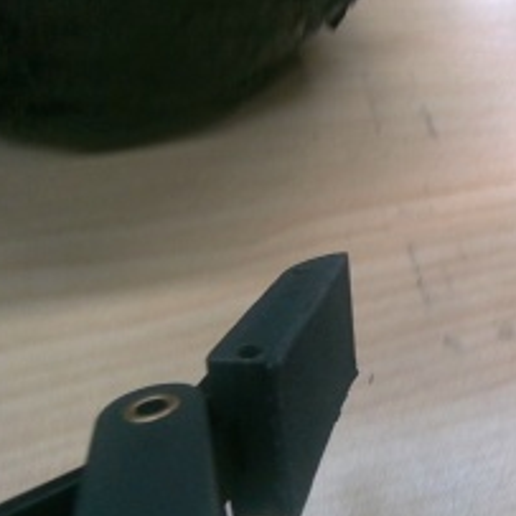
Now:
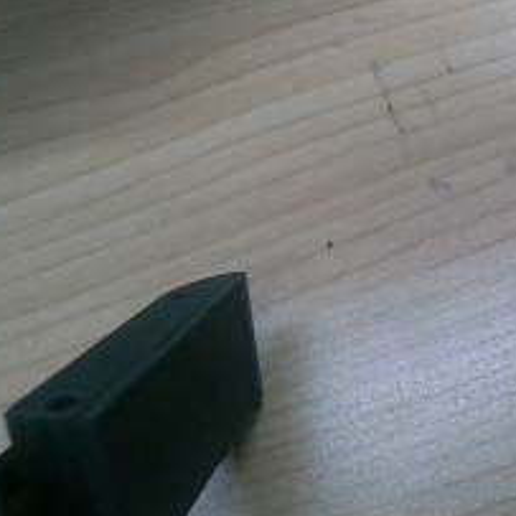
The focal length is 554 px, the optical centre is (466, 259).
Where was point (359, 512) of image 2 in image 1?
out of view
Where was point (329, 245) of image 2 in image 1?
[371, 379]
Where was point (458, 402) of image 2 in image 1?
[456, 503]
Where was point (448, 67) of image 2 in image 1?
[462, 254]
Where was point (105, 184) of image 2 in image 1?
[209, 317]
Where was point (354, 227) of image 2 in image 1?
[389, 367]
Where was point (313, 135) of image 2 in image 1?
[364, 296]
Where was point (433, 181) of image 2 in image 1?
[447, 338]
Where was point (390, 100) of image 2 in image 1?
[419, 275]
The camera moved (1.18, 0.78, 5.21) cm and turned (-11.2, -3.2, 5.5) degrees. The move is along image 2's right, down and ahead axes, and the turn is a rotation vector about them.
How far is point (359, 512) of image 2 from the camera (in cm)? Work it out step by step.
In image 1: out of view, so can't triangulate
Estimated depth ~ 9.5 cm
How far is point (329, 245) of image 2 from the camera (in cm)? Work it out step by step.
In image 1: (371, 379)
Lens distortion: small
With the camera's turn undone = (371, 379) rotated by (11.2, 3.2, -5.5) degrees = (411, 275)
Disparity in x = 411 - 329 = 82 px
Pixels from centre = 411 - 466 = -55 px
Depth = (focal length * move right - pixels from centre * move ahead) / disparity = (554 * 1.18 - (-55) * 5.21) / 82 = (653.72 - (-286.55)) / 82 = 940.27 / 82 = 11.5 cm
